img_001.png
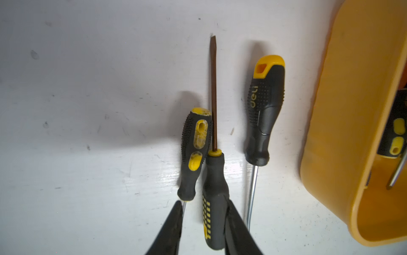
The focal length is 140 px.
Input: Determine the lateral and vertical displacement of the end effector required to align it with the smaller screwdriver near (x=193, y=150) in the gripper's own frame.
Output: Left 0.008 m / up 0.017 m.
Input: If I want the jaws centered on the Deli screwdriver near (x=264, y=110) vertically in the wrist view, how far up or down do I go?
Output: Up 0.042 m.
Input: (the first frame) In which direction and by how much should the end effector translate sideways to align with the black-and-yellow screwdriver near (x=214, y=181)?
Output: Right 0.011 m.
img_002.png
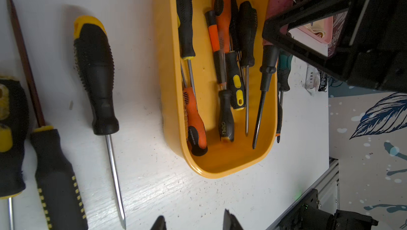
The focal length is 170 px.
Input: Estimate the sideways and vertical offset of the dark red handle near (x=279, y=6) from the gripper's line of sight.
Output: Right 0.074 m / up 0.110 m.
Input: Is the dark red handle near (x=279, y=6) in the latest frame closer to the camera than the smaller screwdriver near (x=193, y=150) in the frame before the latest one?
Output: No.
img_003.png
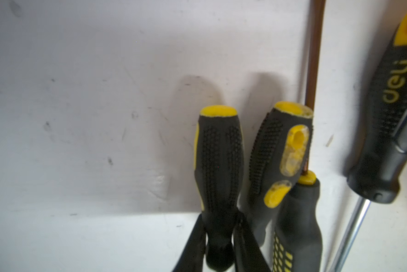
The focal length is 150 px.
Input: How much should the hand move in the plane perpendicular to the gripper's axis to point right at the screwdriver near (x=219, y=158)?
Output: Left 0.000 m / up 0.049 m.
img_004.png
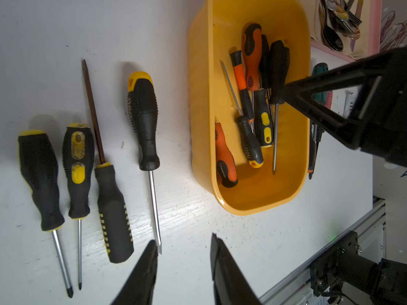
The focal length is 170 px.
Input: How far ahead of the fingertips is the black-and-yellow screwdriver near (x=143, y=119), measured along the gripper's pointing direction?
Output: 0.103 m.
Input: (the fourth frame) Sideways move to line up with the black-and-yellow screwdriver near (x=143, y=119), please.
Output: Left 0.041 m.
